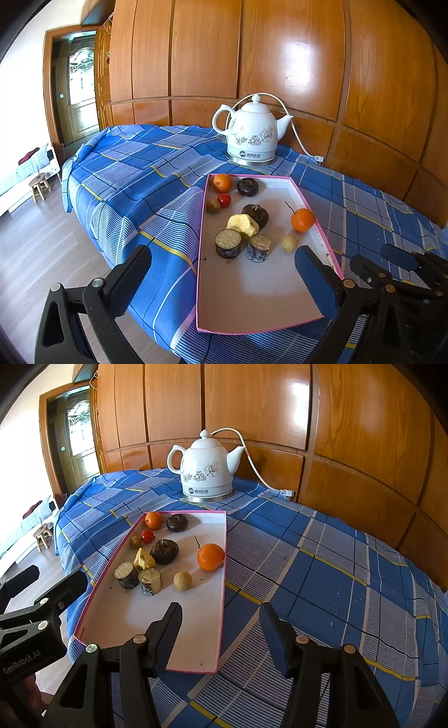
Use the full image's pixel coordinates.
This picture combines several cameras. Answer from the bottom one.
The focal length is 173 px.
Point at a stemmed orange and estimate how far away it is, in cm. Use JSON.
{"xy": [211, 556], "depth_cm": 24.3}
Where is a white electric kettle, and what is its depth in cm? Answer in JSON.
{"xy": [206, 470], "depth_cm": 38.8}
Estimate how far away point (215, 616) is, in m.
0.21
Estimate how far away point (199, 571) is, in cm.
26.5
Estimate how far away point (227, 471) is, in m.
0.41
